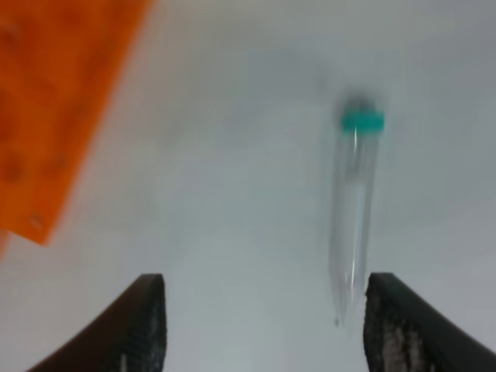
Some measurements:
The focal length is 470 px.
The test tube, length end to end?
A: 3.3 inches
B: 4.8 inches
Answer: B
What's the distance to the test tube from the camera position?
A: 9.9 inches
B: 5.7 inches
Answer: A
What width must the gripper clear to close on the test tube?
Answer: 0.8 inches
